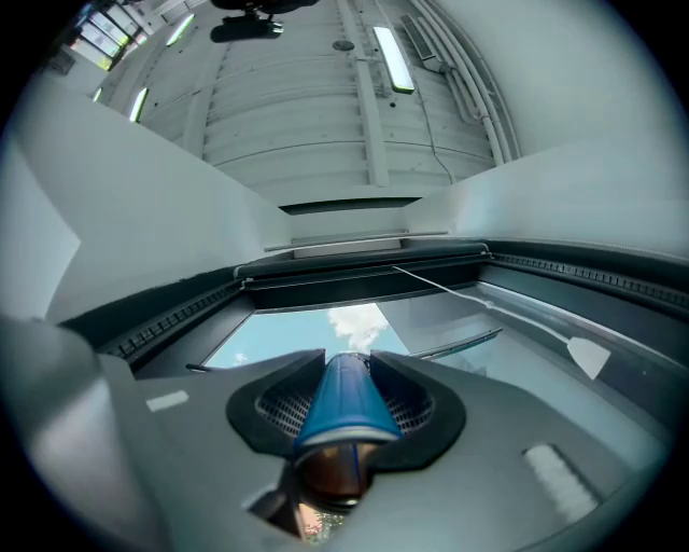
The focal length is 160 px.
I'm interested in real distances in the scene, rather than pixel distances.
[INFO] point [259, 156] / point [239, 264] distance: 54 in.
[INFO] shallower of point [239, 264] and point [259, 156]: Point [239, 264].
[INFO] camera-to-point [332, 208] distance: 46 in.
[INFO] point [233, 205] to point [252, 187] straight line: 45 in.
